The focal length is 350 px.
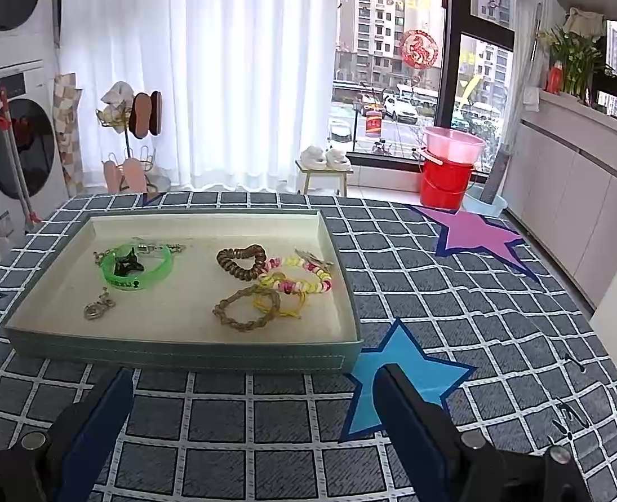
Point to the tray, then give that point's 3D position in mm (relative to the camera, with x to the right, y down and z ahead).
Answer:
[182, 351], at (-85, 69, 219)

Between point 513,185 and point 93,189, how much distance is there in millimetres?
2620

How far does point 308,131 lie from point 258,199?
4.760 feet

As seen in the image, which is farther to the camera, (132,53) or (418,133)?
(418,133)

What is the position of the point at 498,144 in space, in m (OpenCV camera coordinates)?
(1.265, -0.700, 1.955)

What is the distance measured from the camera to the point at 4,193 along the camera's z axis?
1057 millimetres

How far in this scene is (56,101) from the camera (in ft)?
4.391

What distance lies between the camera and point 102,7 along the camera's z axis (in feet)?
4.389

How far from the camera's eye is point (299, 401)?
0.741ft

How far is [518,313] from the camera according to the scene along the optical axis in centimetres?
32.9

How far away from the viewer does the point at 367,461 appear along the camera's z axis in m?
0.190

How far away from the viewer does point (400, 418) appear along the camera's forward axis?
8.4 centimetres

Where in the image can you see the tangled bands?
[277, 287]

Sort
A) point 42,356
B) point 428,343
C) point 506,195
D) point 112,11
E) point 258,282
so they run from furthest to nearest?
point 506,195, point 112,11, point 258,282, point 428,343, point 42,356

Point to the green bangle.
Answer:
[140,277]

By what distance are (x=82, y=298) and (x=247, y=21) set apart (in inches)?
67.33

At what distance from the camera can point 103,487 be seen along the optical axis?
0.473 feet

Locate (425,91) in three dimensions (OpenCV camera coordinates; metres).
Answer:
(0.749, -0.973, 1.891)

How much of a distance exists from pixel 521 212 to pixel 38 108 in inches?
106.64

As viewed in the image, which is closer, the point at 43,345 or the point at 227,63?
the point at 43,345
